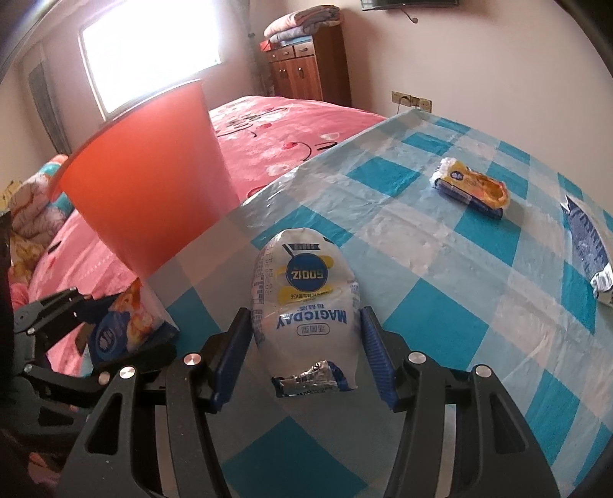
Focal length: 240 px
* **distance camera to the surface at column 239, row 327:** 0.097 metres
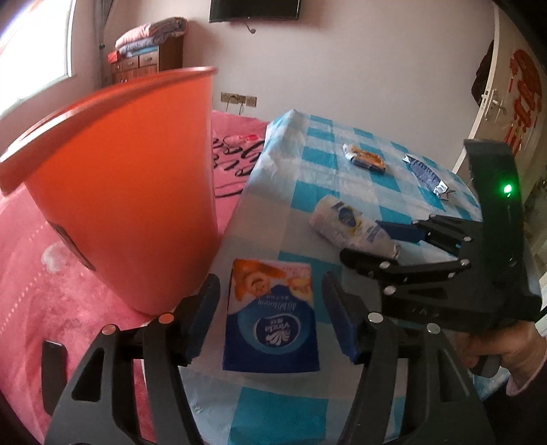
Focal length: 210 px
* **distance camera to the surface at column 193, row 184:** 0.153 metres
